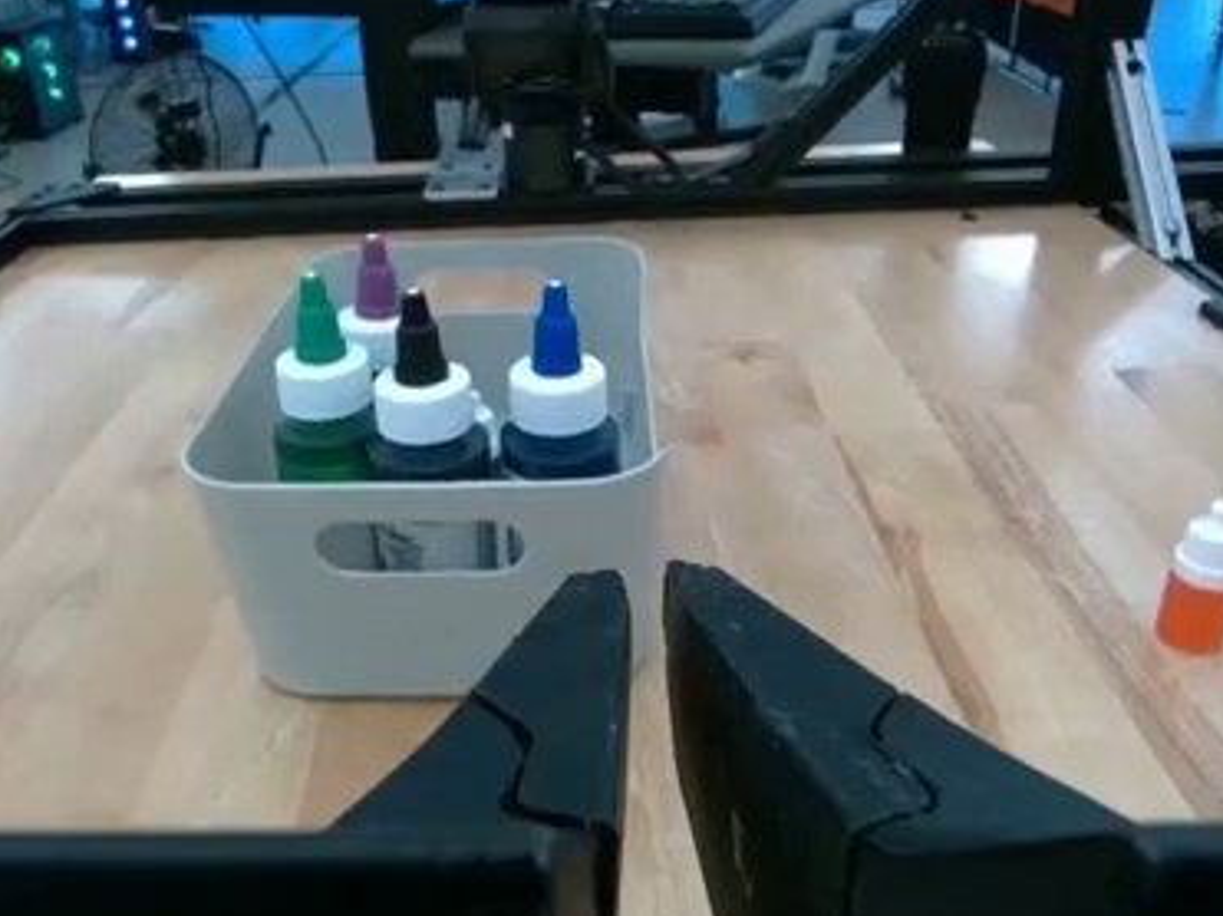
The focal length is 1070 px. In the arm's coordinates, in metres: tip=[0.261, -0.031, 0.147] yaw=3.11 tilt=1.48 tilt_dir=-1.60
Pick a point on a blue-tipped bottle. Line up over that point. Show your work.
Blue-tipped bottle: pixel (565, 429)
Where the gripper would land: below the image
Offset right in the image ≈ -0.003 m
Offset up in the image ≈ 0.172 m
Image right, in the arm's axes = (cos(yaw), sin(yaw)) = (cos(3.11), sin(3.11)) = (-1.000, 0.032)
Image up, in the arm's axes = (-sin(yaw), cos(yaw)) = (-0.032, -1.000)
Move = offset right * image right + offset up * image up = -0.003 * (-1.000, 0.032) + 0.172 * (-0.032, -1.000) = (-0.003, -0.172) m
Goal = tip + move = (0.261, -0.031) + (-0.003, -0.172) = (0.258, -0.203) m
Distance to move = sqrt((-0.003)^2 + (-0.172)^2) = 0.172 m
Lined up to begin with (within 0.02 m)? 0.172 >= 0.02, so no
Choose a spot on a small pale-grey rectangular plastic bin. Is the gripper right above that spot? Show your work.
Small pale-grey rectangular plastic bin: pixel (360, 630)
Where the gripper would land: below the image
Offset right in the image ≈ -0.063 m
Offset up in the image ≈ 0.158 m
Image right, in the arm's axes = (cos(yaw), sin(yaw)) = (cos(3.11), sin(3.11)) = (-1.000, 0.032)
Image up, in the arm's axes = (-sin(yaw), cos(yaw)) = (-0.032, -1.000)
Move = offset right * image right + offset up * image up = -0.063 * (-1.000, 0.032) + 0.158 * (-0.032, -1.000) = (0.058, -0.160) m
Goal = tip + move = (0.261, -0.031) + (0.058, -0.160) = (0.319, -0.191) m
Distance to move = sqrt(0.058^2 + (-0.160)^2) = 0.170 m
Lined up (within 0.02 m)? 0.170 >= 0.02, so no
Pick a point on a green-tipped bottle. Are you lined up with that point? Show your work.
Green-tipped bottle: pixel (321, 367)
Where the gripper would land: below the image
Offset right in the image ≈ -0.072 m
Offset up in the image ≈ 0.188 m
Image right, in the arm's axes = (cos(yaw), sin(yaw)) = (cos(3.11), sin(3.11)) = (-1.000, 0.032)
Image up, in the arm's axes = (-sin(yaw), cos(yaw)) = (-0.032, -1.000)
Move = offset right * image right + offset up * image up = -0.072 * (-1.000, 0.032) + 0.188 * (-0.032, -1.000) = (0.066, -0.190) m
Goal = tip + move = (0.261, -0.031) + (0.066, -0.190) = (0.327, -0.221) m
Distance to move = sqrt(0.066^2 + (-0.190)^2) = 0.201 m
Lined up (within 0.02 m)? 0.201 >= 0.02, so no
